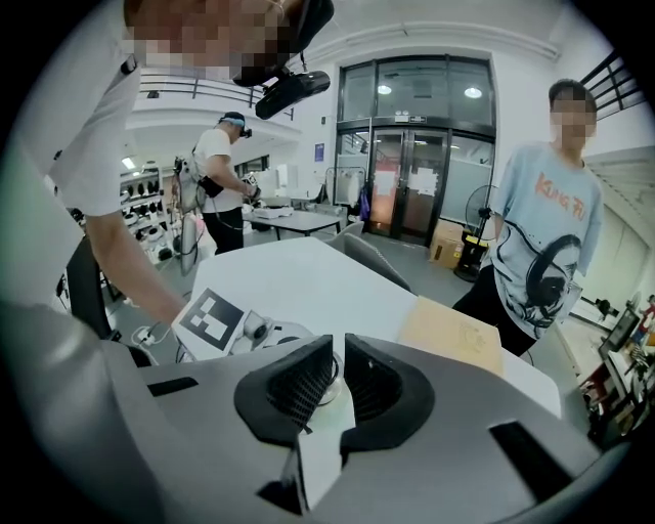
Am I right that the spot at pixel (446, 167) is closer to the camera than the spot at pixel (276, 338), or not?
nope
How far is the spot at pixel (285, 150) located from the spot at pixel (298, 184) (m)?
1.083 meters
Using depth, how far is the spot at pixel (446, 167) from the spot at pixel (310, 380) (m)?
3.505 meters
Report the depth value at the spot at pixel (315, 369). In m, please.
0.085 meters
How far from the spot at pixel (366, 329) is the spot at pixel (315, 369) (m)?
0.265 meters
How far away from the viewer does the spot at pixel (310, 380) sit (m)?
0.079 meters
